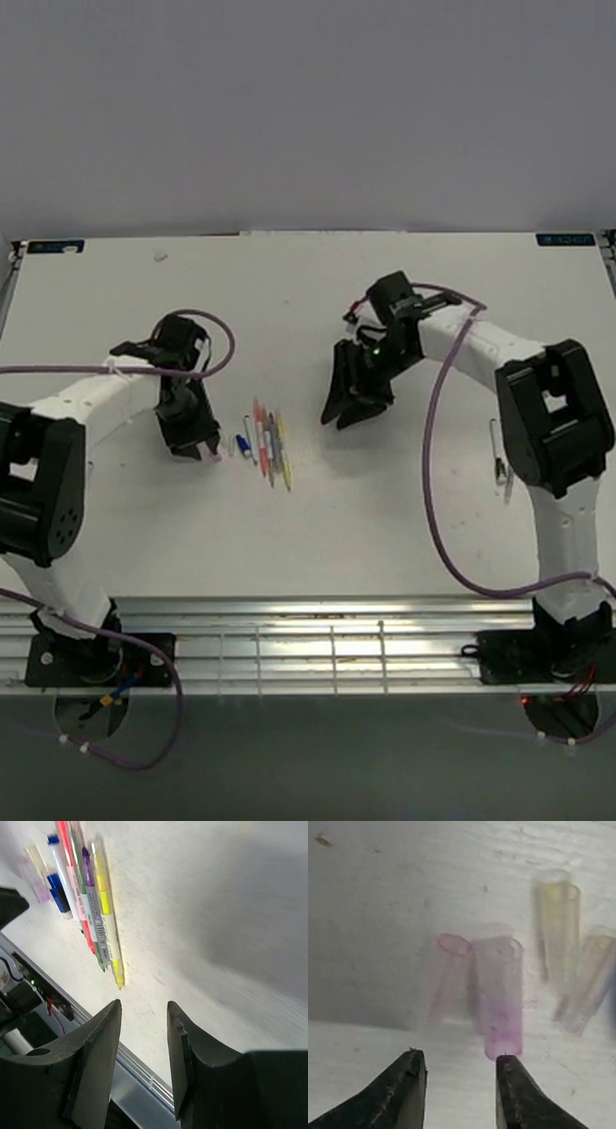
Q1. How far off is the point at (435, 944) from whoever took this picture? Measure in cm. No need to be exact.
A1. 14 cm.

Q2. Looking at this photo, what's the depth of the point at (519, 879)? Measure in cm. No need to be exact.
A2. 14 cm.

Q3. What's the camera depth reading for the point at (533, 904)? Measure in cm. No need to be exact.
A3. 14 cm.

